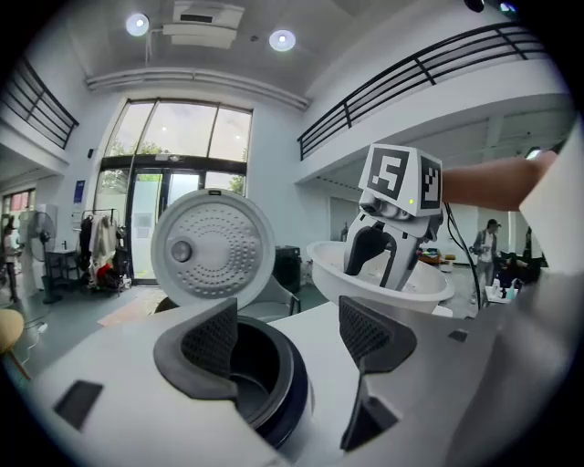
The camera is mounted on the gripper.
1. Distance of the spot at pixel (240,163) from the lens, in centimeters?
339.2
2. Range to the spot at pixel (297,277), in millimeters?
2661
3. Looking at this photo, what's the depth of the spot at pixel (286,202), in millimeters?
3736
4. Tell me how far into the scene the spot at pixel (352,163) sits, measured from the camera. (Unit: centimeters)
302.7
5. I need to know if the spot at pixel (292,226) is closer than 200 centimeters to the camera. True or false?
False.
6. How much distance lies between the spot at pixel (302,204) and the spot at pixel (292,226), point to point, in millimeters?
728
